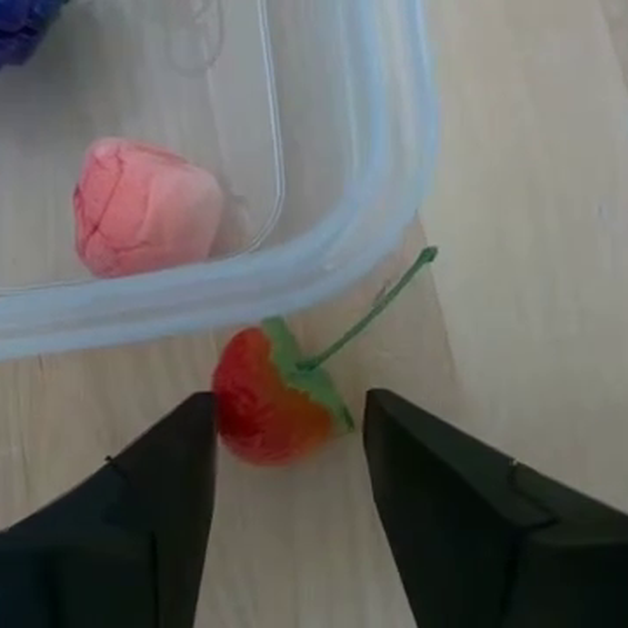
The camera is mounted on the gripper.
Seen by the camera, which item is not farther left, the small stemmed red fruit at column 279, row 403 or the green stem at column 428, row 255?
the green stem
If you walked around to the far side and faced the camera, would the green stem at column 428, row 255 be on your left or right relative to the small stemmed red fruit at column 279, row 403?
left
